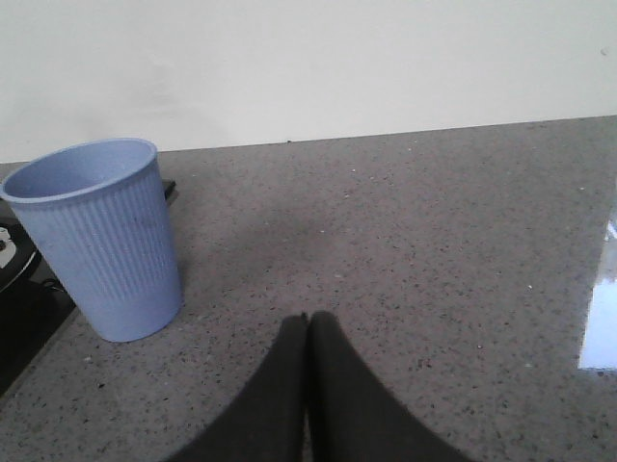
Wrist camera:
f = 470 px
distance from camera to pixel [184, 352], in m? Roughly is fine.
0.28 meters.
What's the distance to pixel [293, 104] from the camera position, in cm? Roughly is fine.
54 centimeters.
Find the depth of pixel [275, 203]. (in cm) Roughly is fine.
43 centimeters.
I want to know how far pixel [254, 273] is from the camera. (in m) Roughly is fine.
0.34 meters.
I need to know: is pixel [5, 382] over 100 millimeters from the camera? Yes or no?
Yes.
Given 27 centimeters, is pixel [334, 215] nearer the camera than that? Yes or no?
No.
